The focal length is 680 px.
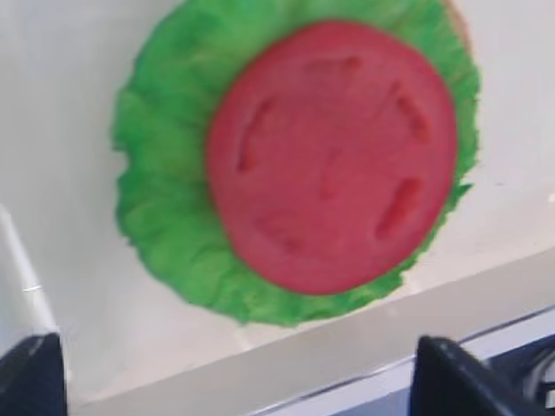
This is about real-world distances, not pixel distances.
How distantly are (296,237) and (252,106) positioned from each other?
0.143 feet

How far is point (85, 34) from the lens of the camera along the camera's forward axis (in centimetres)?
19.0

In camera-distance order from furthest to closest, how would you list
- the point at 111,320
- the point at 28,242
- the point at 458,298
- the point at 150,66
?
the point at 458,298, the point at 111,320, the point at 28,242, the point at 150,66

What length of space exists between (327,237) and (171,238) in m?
0.048

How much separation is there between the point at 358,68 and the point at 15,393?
0.136 m

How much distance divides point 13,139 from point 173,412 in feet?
0.349

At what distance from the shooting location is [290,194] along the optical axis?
0.202 m

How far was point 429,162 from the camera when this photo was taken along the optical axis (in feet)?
0.705

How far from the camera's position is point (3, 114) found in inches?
7.41

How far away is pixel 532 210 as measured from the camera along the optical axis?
0.291 meters

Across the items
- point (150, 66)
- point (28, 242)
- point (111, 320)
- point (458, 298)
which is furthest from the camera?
point (458, 298)

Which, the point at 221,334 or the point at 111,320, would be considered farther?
the point at 221,334

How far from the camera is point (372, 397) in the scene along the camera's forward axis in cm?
25.7

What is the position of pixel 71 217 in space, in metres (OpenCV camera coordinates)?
(-0.064, 0.003, 0.207)

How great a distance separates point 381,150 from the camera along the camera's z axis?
208mm

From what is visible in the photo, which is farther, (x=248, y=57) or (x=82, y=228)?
(x=82, y=228)

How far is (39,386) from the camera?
3.99 inches

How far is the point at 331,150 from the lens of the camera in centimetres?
20.2

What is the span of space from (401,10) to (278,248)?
79 millimetres

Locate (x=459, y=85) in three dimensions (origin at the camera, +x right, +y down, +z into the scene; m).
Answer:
(0.058, -0.039, 0.222)

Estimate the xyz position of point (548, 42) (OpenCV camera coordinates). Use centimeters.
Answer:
(10.1, -6.2, 26.4)
